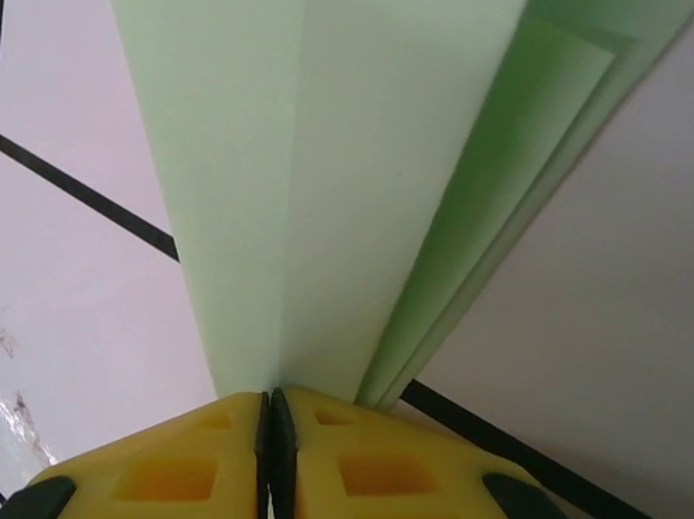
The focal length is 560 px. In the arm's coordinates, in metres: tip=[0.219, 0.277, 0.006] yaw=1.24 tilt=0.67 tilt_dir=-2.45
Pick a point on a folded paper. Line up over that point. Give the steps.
Folded paper: pixel (381, 81)
Going straight down, the gripper lands at: (279, 420)
Offset right in the picture ~ 0.018 m
Offset up in the picture ~ 0.054 m
Picture right, in the arm's axes = (cos(yaw), sin(yaw)) = (cos(1.24), sin(1.24)) = (0.325, 0.946)
Picture up, in the arm's axes = (-sin(yaw), cos(yaw)) = (-0.946, 0.325)
Move = offset right * picture right + offset up * picture up = 0.018 * (0.325, 0.946) + 0.054 * (-0.946, 0.325) = (-0.045, 0.035) m
Goal = tip + move = (0.219, 0.277) + (-0.045, 0.035) = (0.174, 0.312) m
Distance to move = sqrt((-0.045)**2 + 0.035**2) = 0.057 m
Lined up before the move (within 0.02 m)? 0.057 >= 0.02, so no
